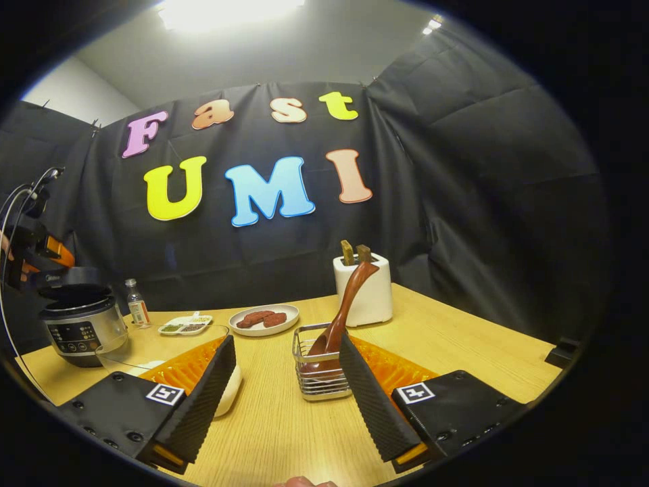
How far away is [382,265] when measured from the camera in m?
0.437

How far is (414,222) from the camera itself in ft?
2.927

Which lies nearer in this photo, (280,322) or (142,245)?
(280,322)

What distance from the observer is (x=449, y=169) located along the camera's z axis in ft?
2.420

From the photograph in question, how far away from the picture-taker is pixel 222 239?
0.769 m

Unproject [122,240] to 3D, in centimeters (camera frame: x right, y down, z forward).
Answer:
(-85.9, -2.2, 62.9)

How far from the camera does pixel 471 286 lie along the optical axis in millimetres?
669

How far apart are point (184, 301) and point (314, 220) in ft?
2.142

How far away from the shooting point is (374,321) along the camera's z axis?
17.76 inches

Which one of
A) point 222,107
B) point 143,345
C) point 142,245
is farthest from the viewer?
point 222,107

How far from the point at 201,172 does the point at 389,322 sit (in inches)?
35.77

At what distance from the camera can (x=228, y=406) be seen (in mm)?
189

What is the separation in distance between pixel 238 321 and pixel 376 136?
3.514ft

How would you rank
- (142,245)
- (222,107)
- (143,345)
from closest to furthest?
1. (143,345)
2. (142,245)
3. (222,107)

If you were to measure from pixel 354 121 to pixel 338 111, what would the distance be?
0.358ft

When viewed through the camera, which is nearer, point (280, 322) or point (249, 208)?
point (280, 322)

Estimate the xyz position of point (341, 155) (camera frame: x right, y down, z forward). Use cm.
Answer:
(9.2, -45.1, 91.0)

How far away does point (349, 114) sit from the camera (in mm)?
962

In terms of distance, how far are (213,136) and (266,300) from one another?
2.823 feet

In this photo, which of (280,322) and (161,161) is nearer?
(280,322)

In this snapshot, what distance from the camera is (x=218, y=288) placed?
75.5 centimetres

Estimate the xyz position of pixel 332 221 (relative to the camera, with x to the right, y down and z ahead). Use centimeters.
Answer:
(3.5, -10.0, 87.1)

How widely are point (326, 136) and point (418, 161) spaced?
1.460 ft
